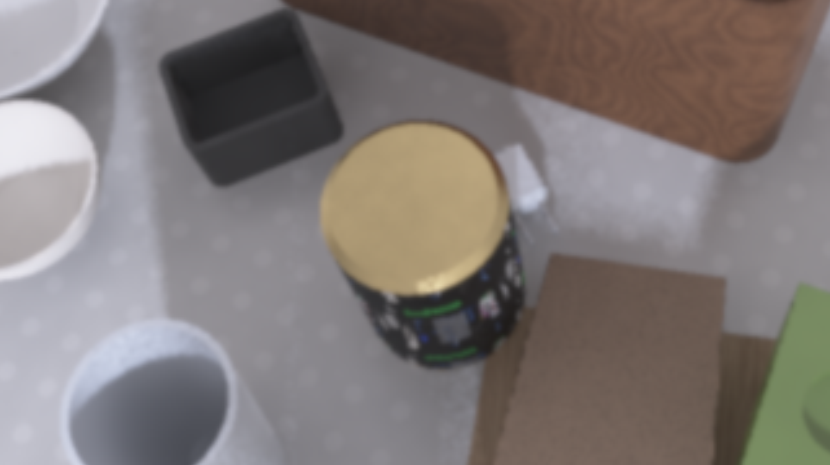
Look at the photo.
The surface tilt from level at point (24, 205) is 0 deg.
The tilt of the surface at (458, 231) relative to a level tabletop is 0 deg.
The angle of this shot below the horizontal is 66 deg.
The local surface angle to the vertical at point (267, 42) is 0 deg.
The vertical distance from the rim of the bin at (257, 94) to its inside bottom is 4 centimetres.
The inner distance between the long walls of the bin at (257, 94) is 5 centimetres.
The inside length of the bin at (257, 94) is 6 centimetres.
